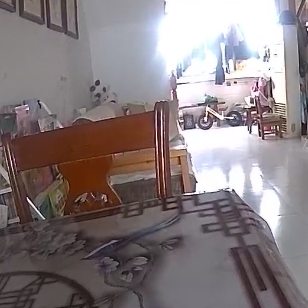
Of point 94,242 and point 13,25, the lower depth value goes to point 94,242.
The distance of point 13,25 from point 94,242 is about 1.60 meters.
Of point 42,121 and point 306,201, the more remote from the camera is point 306,201.
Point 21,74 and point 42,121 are 0.31 meters apart.
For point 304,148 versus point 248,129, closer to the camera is point 304,148.
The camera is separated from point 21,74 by 1.90 meters.
